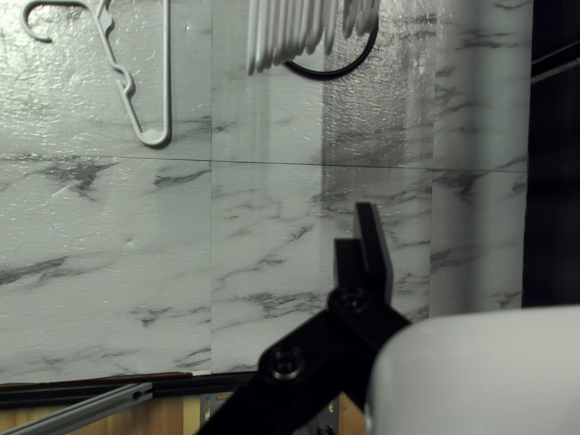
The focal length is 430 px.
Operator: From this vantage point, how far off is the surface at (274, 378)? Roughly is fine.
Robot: 0.09 meters
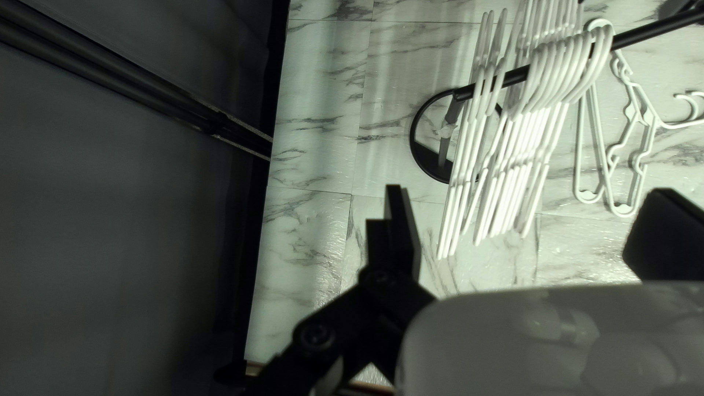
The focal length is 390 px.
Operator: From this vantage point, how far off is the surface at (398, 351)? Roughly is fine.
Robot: 0.11 meters
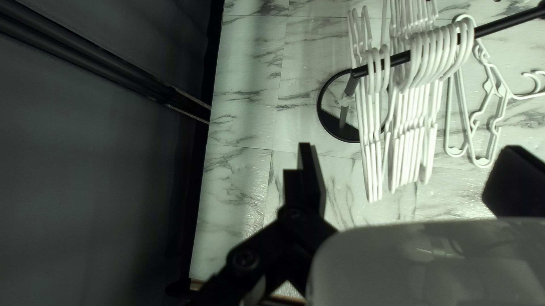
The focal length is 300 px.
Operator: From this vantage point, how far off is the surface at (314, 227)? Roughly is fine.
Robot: 0.10 meters
